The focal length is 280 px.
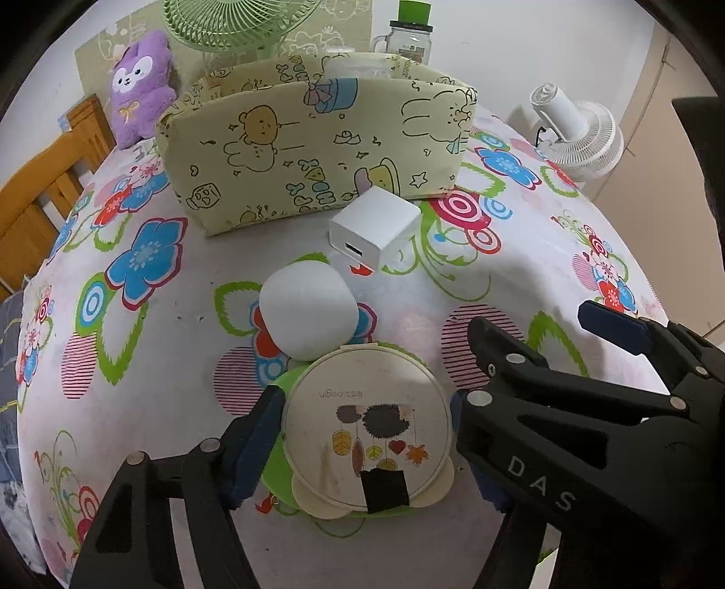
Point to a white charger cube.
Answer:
[373,231]

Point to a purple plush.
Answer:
(140, 86)

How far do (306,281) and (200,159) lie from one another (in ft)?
0.316

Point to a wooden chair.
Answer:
(38, 188)

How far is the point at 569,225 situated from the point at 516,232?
0.283ft

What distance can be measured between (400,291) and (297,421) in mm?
95

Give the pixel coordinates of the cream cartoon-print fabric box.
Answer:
(316, 150)

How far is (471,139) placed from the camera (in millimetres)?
280

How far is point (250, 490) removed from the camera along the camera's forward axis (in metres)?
0.069

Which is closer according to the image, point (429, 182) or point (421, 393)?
point (421, 393)

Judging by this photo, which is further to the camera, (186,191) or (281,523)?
(186,191)

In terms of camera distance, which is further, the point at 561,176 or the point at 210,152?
the point at 561,176

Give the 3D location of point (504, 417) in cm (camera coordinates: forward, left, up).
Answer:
(6.2, -3.5, -2.6)

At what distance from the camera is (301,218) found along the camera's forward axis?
0.617 ft

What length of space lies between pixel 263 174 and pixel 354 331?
10.9cm

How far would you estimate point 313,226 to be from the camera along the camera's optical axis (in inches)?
7.27

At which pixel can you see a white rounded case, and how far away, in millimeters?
(308, 317), 131 millimeters

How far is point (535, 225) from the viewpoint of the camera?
20.8 cm

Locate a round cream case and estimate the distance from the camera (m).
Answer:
(367, 430), 0.108 m

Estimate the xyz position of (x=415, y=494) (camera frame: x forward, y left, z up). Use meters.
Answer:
(0.096, -0.020, -0.072)

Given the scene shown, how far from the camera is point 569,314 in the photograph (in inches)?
6.54

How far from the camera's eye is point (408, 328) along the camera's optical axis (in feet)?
0.504

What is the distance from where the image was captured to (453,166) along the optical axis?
0.175 m
